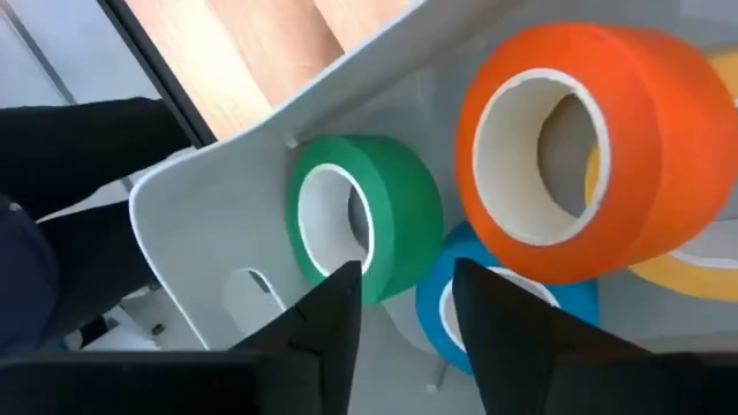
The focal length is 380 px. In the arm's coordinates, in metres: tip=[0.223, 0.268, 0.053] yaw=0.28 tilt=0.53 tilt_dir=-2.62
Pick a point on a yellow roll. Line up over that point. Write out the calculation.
Yellow roll: at (692, 268)
Spot straight below the gripper: (460, 207)
Offset right in the picture: about 0.071 m
Offset up in the picture: about 0.005 m, after correcting for the viewing angle (in raw pixels, the point is below the landing spot)
Picture right, in the arm's axes = (cos(yaw), sin(yaw)) = (cos(0.28), sin(0.28)) = (0.961, 0.276)
Picture up, in the arm's axes = (-sin(yaw), cos(yaw)) = (-0.276, 0.961)
Move = offset right * picture right + offset up * picture up = 0.071 * (0.961, 0.276) + 0.005 * (-0.276, 0.961) = (0.067, 0.024) m
Goal = tip + move = (0.223, 0.268) + (0.067, 0.024) = (0.290, 0.292) m
Length of the move = sqrt(0.067^2 + 0.024^2) = 0.071 m
Lined up to begin with (within 0.02 m)? 0.071 >= 0.02, so no
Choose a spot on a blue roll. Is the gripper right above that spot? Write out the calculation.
Blue roll: at (436, 287)
Spot straight below the gripper: (460, 207)
Offset right in the picture: about 0.000 m
Offset up in the picture: about -0.025 m
Picture right, in the arm's axes = (cos(yaw), sin(yaw)) = (cos(0.28), sin(0.28)) = (0.961, 0.276)
Picture up, in the arm's axes = (-sin(yaw), cos(yaw)) = (-0.276, 0.961)
Move = offset right * picture right + offset up * picture up = 0.000 * (0.961, 0.276) + (-0.025) * (-0.276, 0.961) = (0.007, -0.024) m
Goal = tip + move = (0.223, 0.268) + (0.007, -0.024) = (0.230, 0.244) m
Length of the move = sqrt(0.007^2 + (-0.024)^2) = 0.025 m
Lined up (within 0.02 m)? 0.025 >= 0.02, so no
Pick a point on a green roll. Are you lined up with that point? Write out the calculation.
Green roll: at (392, 208)
Spot straight below the gripper: (460, 207)
Offset right in the picture: about -0.014 m
Offset up in the picture: about 0.010 m
Picture right, in the arm's axes = (cos(yaw), sin(yaw)) = (cos(0.28), sin(0.28)) = (0.961, 0.276)
Picture up, in the arm's axes = (-sin(yaw), cos(yaw)) = (-0.276, 0.961)
Move = offset right * picture right + offset up * picture up = -0.014 * (0.961, 0.276) + 0.010 * (-0.276, 0.961) = (-0.016, 0.006) m
Goal = tip + move = (0.223, 0.268) + (-0.016, 0.006) = (0.207, 0.274) m
Length of the move = sqrt((-0.016)^2 + 0.006^2) = 0.017 m
Lined up (within 0.02 m)? 0.017 < 0.02, so yes
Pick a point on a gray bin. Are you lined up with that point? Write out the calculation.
Gray bin: at (219, 197)
Spot straight below the gripper: (460, 207)
Offset right in the picture: about -0.067 m
Offset up in the picture: about 0.012 m
Picture right, in the arm's axes = (cos(yaw), sin(yaw)) = (cos(0.28), sin(0.28)) = (0.961, 0.276)
Picture up, in the arm's axes = (-sin(yaw), cos(yaw)) = (-0.276, 0.961)
Move = offset right * picture right + offset up * picture up = -0.067 * (0.961, 0.276) + 0.012 * (-0.276, 0.961) = (-0.068, -0.007) m
Goal = tip + move = (0.223, 0.268) + (-0.068, -0.007) = (0.155, 0.261) m
Length of the move = sqrt((-0.068)^2 + (-0.007)^2) = 0.068 m
Lined up (within 0.02 m)? 0.068 >= 0.02, so no
